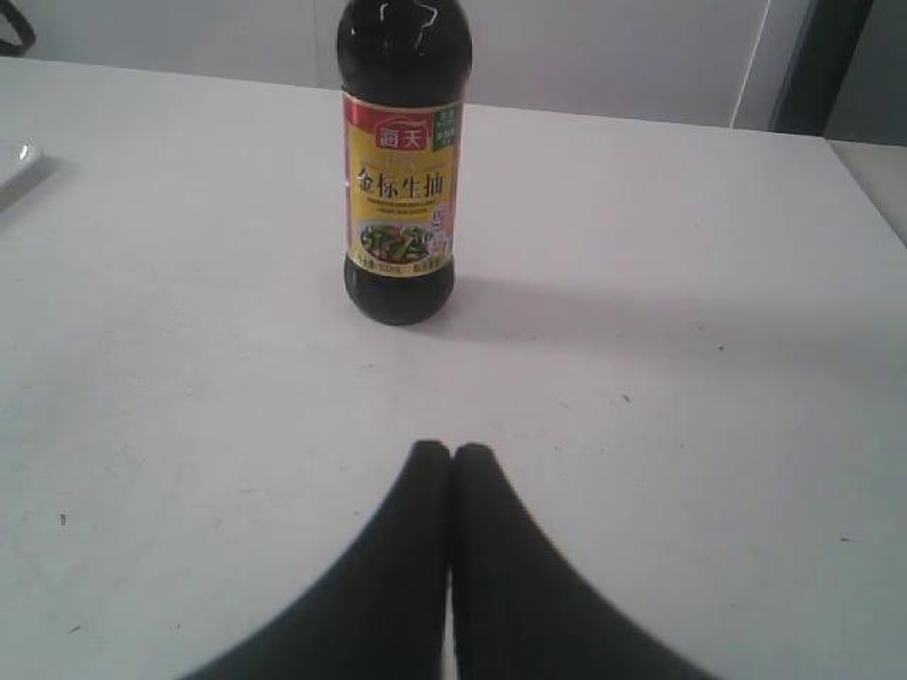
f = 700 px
Q: What is the distance that the fingertips are from the bottle near (x=403, y=170) (mm)?
A: 242 millimetres
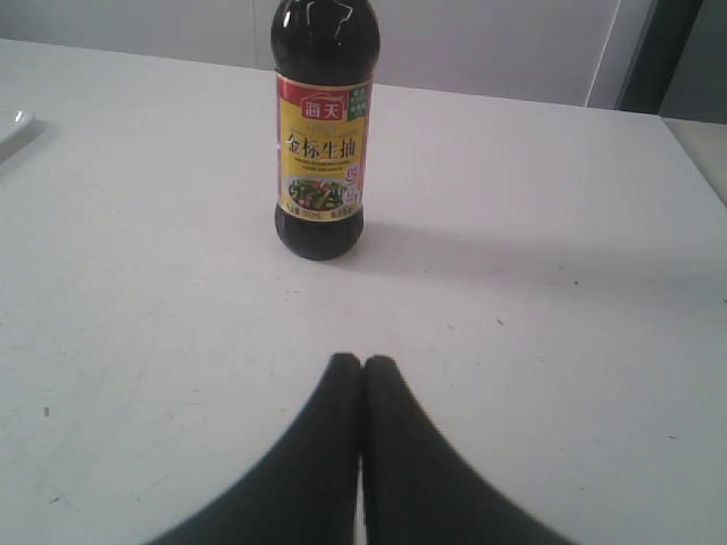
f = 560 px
Q: What is the distance that the fingertips are from the bottle near (x=324, y=136) (mm)?
A: 242 millimetres
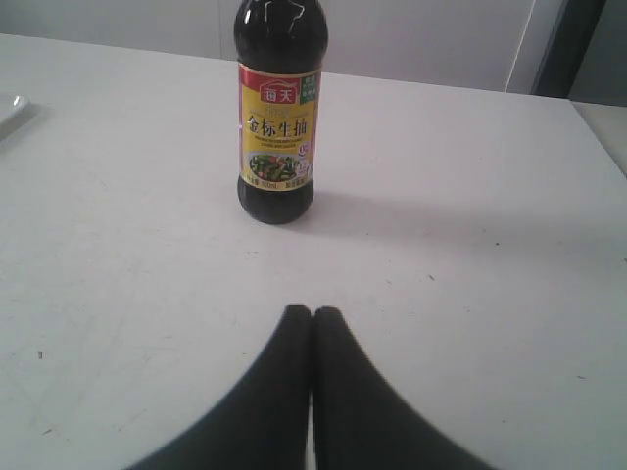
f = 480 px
Q: What is the distance that the fingertips are from the bottle near (x=277, y=118) (mm)?
A: 243 millimetres
